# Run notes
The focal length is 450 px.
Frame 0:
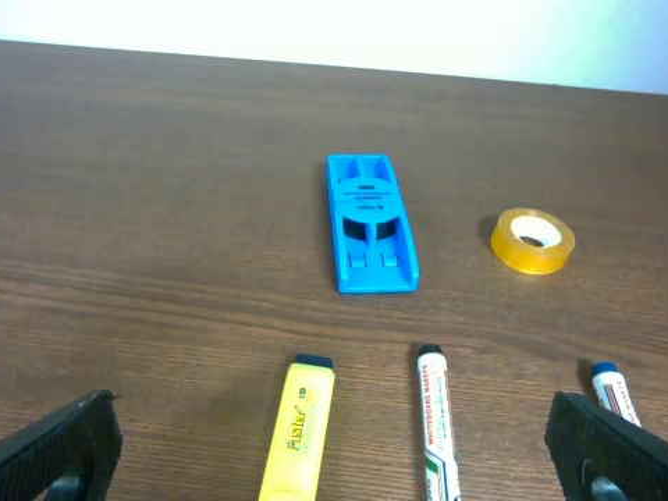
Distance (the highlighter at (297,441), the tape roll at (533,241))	0.229 m
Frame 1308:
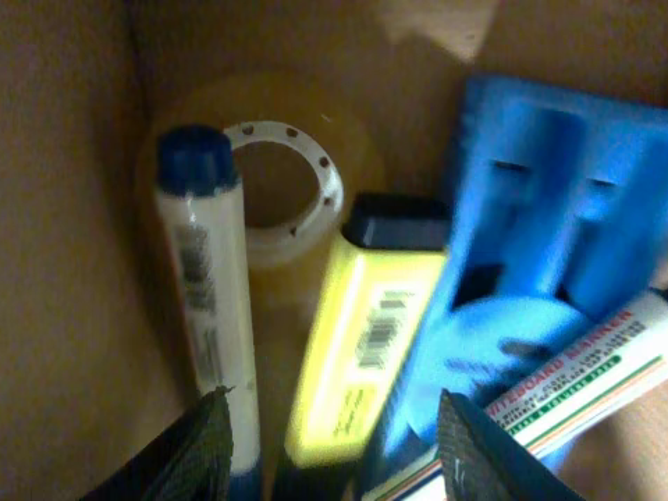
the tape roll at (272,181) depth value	0.120 m
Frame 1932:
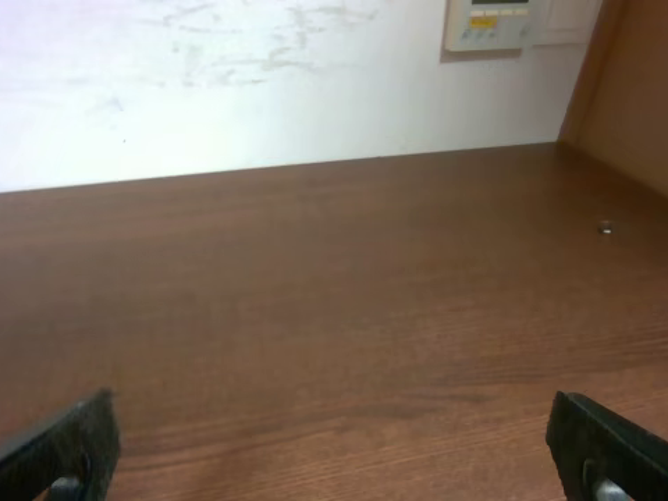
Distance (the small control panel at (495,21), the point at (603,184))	0.259 m
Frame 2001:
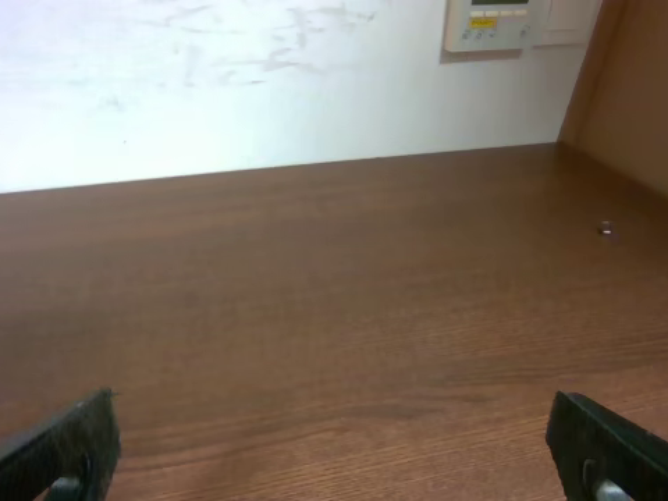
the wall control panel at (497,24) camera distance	0.599 m
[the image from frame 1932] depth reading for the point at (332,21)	0.547 m
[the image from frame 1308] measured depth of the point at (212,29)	0.106 m
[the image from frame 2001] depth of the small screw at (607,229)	0.492 m
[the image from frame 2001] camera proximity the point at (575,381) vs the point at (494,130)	The point at (575,381)
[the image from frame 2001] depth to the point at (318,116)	0.608 m
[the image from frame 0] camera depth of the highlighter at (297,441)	0.219 m
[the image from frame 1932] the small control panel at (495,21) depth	0.597 m
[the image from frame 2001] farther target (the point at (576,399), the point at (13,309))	The point at (13,309)
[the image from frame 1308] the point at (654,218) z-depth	0.107 m
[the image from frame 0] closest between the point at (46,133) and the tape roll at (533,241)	The tape roll at (533,241)
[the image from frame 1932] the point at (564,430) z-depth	0.090 m
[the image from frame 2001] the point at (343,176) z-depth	0.608 m
